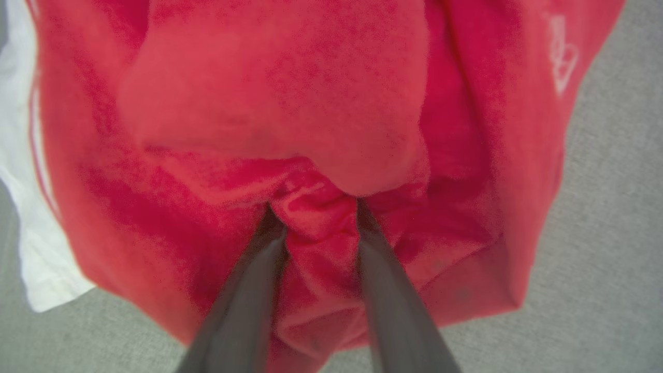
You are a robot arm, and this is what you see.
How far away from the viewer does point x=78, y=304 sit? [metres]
approximately 0.105 metres
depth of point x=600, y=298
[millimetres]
approximately 102 millimetres
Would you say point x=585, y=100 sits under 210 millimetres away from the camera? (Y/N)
Y
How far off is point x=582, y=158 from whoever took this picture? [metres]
approximately 0.093 metres
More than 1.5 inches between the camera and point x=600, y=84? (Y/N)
Y
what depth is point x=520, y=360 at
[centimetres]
approximately 10.7 centimetres
